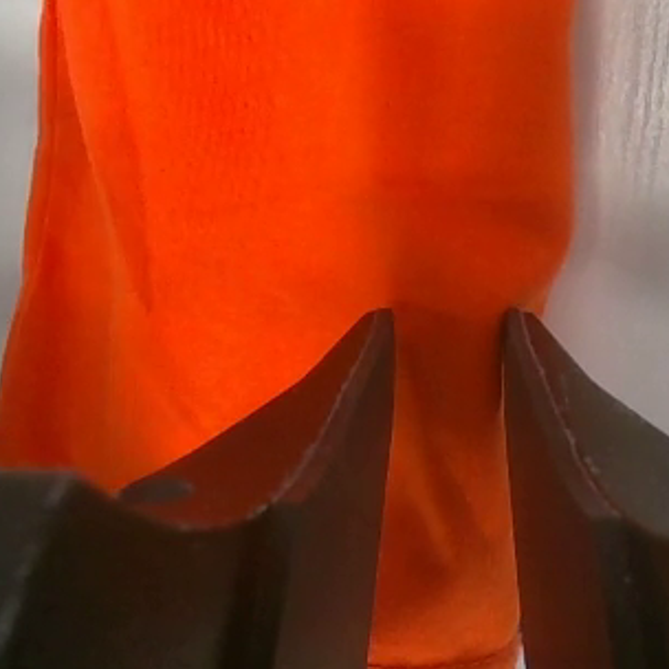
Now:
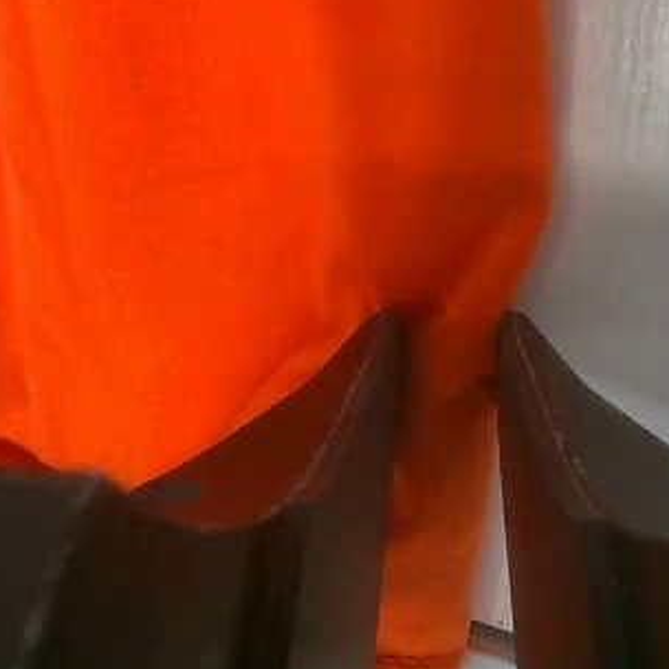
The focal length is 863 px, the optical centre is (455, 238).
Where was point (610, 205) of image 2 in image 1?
[625, 233]
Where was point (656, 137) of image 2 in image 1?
[666, 174]
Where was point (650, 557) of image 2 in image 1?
on the gripper
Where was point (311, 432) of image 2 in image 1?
on the gripper
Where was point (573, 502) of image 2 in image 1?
on the gripper
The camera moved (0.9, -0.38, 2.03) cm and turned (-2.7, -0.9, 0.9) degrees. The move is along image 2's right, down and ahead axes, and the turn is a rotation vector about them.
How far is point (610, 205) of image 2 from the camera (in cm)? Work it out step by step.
Same point in image 1: (625, 233)
Lens distortion: small
Corrected for the turn = (625, 233) rotated by (2.7, 0.9, -0.9) degrees = (639, 189)
Disparity in x = 639 - 610 = 29 px
Pixels from centre = 639 - 455 = 184 px
Depth = (focal length * move right - pixels from centre * move ahead) / disparity = (863 * 0.9 - 184 * 2.03) / 29 = (776.7 - 373.52) / 29 = 403.18 / 29 = 13.9 cm
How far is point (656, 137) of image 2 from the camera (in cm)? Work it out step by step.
Same point in image 1: (666, 174)
Lens distortion: small
Corrected for the turn = (666, 174) rotated by (2.7, 0.9, -0.9) degrees = (680, 129)
Disparity in x = 680 - 656 = 24 px
Pixels from centre = 680 - 455 = 225 px
Depth = (focal length * move right - pixels from centre * move ahead) / disparity = (863 * 0.9 - 225 * 2.03) / 24 = (776.7 - 456.75) / 24 = 319.95 / 24 = 13.3 cm
